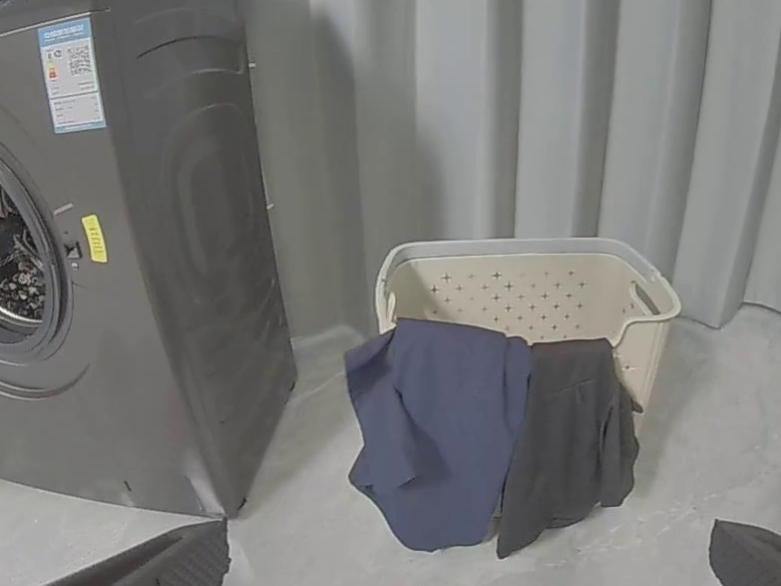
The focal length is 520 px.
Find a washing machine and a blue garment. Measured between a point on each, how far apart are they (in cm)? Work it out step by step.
Washing machine: at (39, 217), depth ≈ 49.9 cm
Blue garment: at (438, 392), depth ≈ 57.3 cm
Gap in the image plane ≈ 50.4 cm
Depth gap = 57.3 - 49.9 = 7.4 cm
Total distance = √(gap in the image plane² + depth gap²) = √(50.4² + 7.4²) = 50.9 cm
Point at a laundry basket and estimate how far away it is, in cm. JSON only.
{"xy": [538, 292], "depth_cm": 83.7}
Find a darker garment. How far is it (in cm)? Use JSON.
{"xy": [578, 445], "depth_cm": 61.4}
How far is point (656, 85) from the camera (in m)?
0.950
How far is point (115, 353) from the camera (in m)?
0.567
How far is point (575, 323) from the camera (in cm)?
86.0
